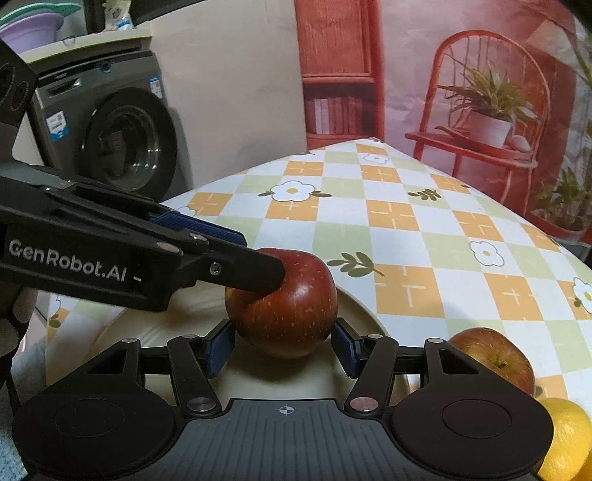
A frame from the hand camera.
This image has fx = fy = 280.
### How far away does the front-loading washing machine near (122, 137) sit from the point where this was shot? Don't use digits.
ninety centimetres

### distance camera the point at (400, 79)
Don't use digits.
fifty-four centimetres

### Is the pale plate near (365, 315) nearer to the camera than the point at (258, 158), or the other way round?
the pale plate near (365, 315)

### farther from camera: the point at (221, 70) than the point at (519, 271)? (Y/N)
Y

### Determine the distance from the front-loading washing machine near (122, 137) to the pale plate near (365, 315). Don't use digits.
one hundred fourteen centimetres

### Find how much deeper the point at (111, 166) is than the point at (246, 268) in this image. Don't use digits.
eighty-one centimetres

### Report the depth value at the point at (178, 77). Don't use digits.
ninety-one centimetres

